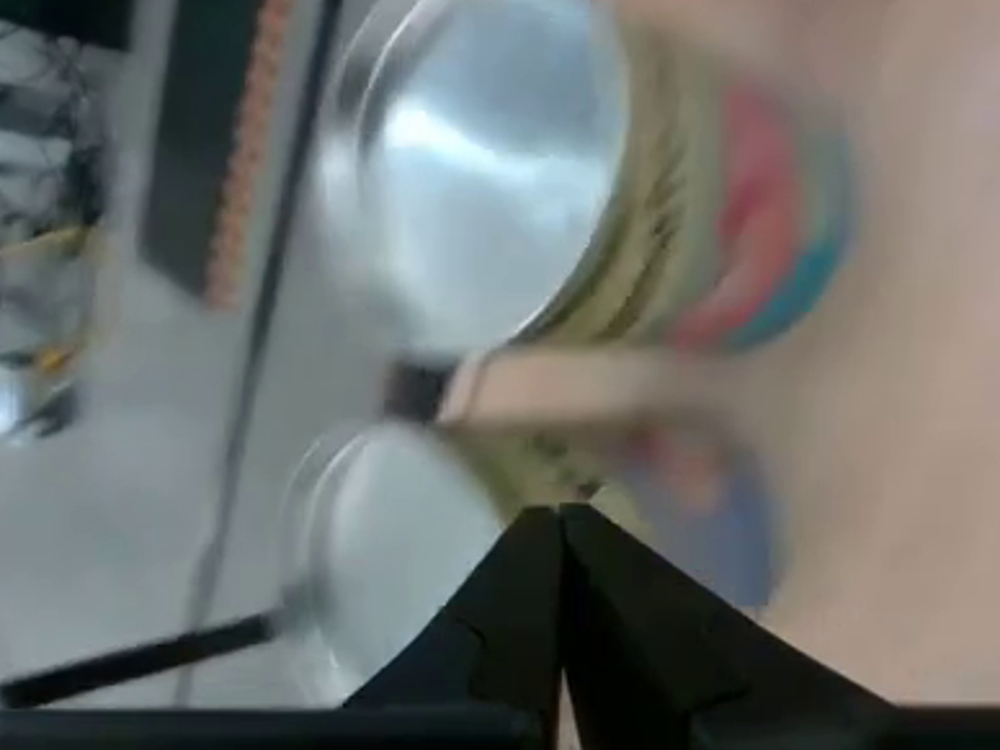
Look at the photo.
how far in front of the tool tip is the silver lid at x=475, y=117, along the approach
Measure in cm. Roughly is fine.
5
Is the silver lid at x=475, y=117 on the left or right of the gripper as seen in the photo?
left
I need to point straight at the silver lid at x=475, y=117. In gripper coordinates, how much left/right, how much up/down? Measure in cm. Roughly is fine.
1 left / 5 up
